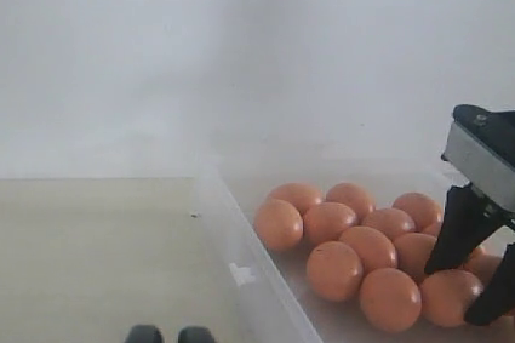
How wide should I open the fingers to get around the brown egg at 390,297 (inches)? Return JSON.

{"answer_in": 1.6}

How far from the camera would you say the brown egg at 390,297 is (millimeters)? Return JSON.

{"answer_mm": 408}

